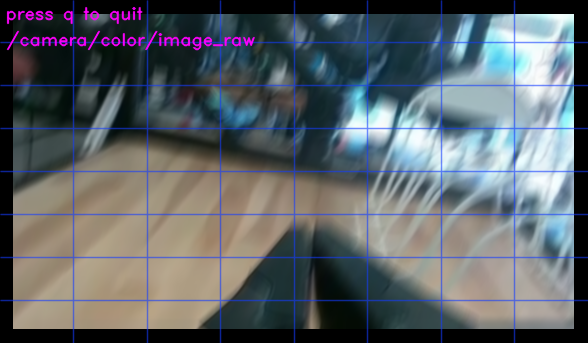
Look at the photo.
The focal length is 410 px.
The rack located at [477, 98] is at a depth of 55 centimetres.
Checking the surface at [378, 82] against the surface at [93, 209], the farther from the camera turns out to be the surface at [378, 82].
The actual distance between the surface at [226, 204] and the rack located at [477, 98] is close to 37 centimetres.
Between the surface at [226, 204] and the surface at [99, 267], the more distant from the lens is the surface at [226, 204].
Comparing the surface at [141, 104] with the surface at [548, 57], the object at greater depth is the surface at [548, 57].
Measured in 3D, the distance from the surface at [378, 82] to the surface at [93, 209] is 46 centimetres.
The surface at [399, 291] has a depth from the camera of 7 centimetres.
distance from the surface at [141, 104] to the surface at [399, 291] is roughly 78 centimetres
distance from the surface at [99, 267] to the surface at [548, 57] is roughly 470 centimetres
